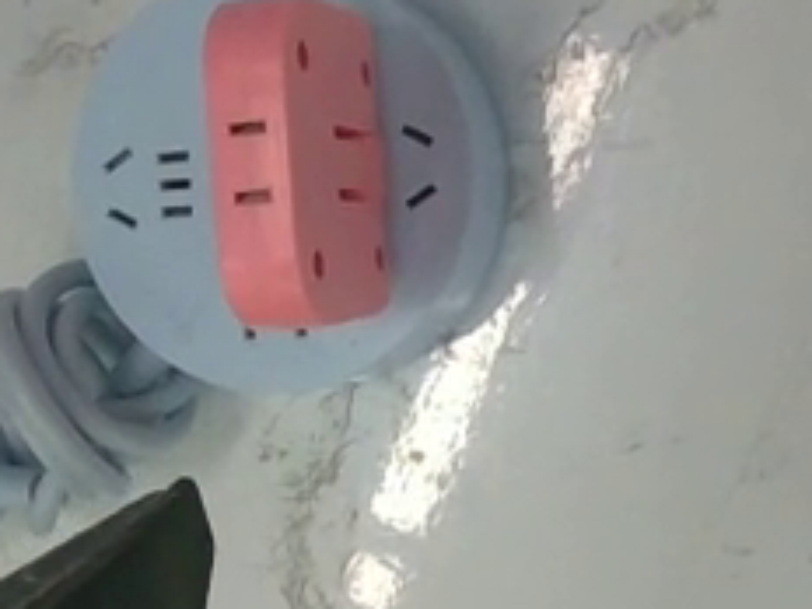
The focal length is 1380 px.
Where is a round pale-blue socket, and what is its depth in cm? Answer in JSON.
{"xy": [138, 124], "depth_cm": 32.0}
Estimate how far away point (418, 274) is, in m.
0.31
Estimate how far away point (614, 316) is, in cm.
33.1
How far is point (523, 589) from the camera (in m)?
0.34
